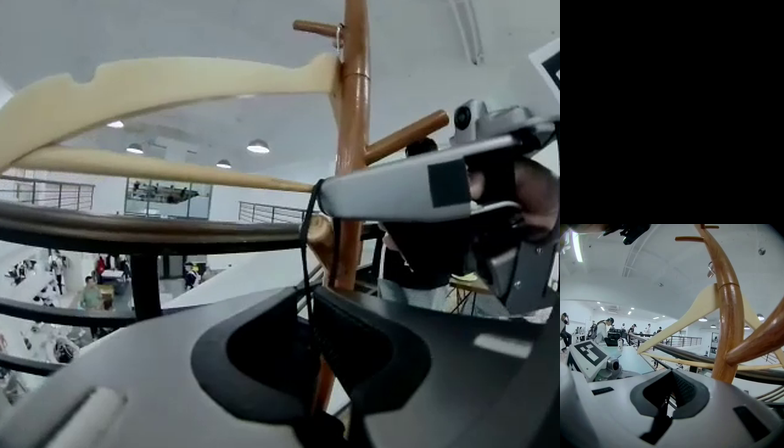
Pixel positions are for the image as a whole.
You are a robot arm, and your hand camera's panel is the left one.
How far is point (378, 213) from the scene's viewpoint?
0.08 metres

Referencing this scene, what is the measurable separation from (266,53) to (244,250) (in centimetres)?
330.5

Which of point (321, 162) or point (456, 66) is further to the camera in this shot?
point (321, 162)

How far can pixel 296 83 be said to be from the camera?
118mm

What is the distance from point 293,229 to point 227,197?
693.8cm

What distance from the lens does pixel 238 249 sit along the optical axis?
1.609 feet

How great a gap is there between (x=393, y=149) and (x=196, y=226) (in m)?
0.42

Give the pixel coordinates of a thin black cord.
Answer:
[305, 241]

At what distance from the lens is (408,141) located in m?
0.13

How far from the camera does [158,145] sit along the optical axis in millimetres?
5083

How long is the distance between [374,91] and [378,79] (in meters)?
0.34

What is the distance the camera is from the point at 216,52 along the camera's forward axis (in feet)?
7.37

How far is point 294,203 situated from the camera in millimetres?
5320

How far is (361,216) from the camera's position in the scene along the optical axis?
85mm

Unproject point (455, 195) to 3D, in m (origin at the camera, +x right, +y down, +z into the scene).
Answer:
(0.070, -0.010, 0.054)

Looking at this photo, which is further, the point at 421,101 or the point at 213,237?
the point at 421,101

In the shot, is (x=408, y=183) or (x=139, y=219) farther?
(x=139, y=219)

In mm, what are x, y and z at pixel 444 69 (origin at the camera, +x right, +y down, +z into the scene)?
(2715, -2601, 1668)
